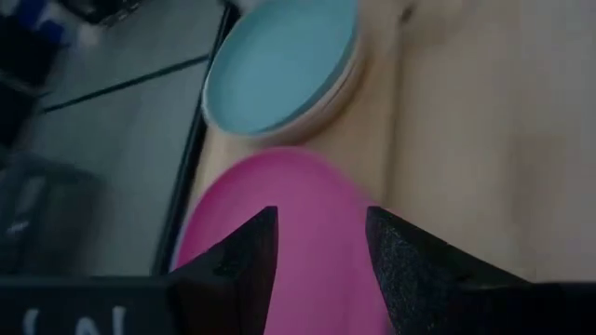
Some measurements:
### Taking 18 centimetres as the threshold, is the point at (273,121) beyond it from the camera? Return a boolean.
True

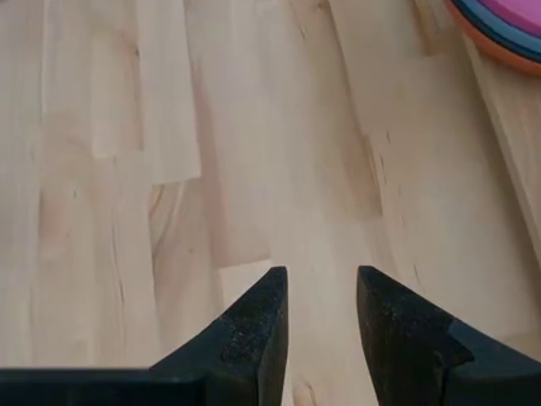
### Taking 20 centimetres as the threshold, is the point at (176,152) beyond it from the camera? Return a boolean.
True

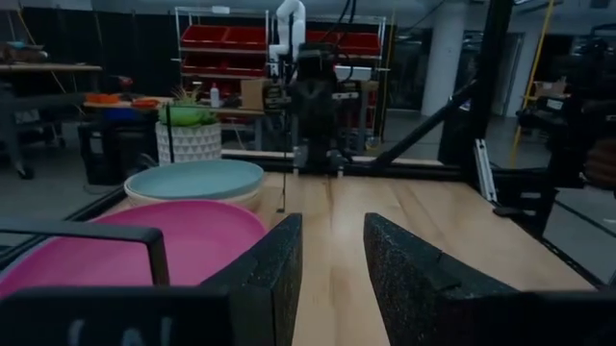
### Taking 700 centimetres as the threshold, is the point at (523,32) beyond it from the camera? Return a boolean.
False

